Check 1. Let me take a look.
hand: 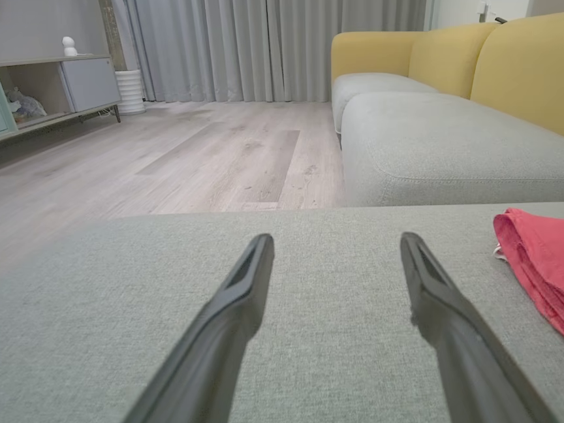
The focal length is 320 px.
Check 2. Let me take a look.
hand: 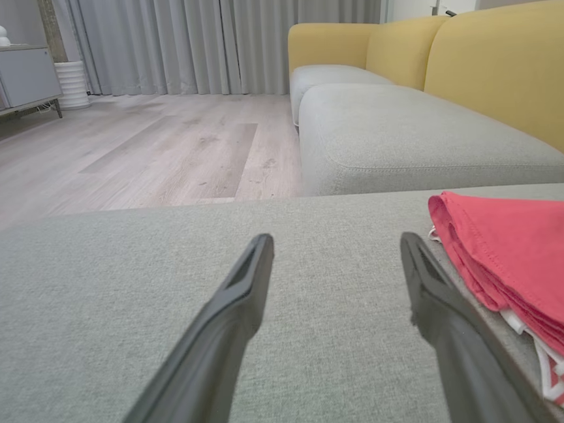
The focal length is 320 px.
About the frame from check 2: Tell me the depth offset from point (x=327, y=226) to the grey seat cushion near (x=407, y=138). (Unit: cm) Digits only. 33
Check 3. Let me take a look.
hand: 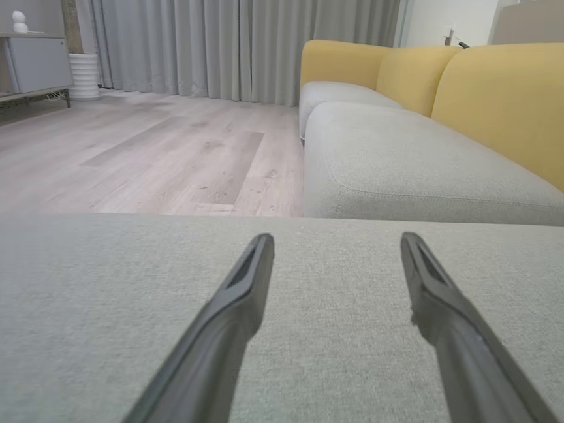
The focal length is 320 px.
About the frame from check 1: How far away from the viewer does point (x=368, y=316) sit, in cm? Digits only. 20
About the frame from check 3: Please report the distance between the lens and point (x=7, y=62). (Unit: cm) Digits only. 204
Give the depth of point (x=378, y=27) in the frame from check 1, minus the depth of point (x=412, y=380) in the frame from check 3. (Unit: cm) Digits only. 291
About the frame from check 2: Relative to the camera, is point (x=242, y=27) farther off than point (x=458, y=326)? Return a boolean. True
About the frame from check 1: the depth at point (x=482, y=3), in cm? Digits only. 180
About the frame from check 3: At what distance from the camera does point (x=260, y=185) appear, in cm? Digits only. 143
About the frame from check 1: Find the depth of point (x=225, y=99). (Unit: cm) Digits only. 362
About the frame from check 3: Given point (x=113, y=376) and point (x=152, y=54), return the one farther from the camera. point (x=152, y=54)
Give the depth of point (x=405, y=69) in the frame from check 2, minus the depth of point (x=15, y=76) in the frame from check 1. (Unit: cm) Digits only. -56
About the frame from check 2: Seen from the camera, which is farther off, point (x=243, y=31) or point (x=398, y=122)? point (x=243, y=31)
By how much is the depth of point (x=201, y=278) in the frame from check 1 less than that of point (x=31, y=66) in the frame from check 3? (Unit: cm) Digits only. 191
